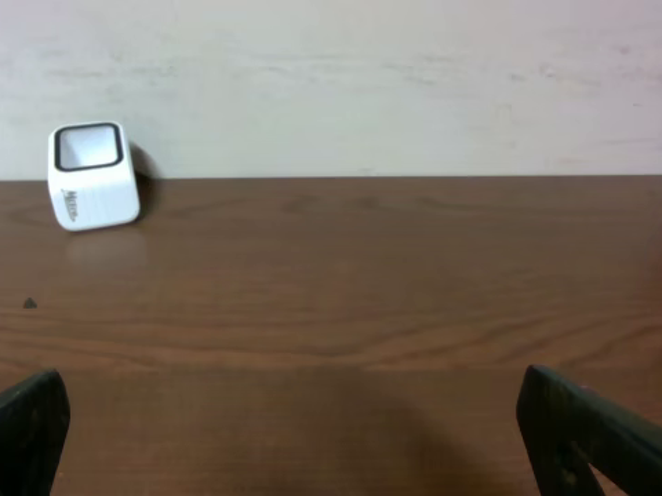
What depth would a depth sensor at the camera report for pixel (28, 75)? 51.7 centimetres
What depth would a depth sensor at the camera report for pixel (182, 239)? 46.4 centimetres
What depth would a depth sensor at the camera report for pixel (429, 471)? 25.8 centimetres
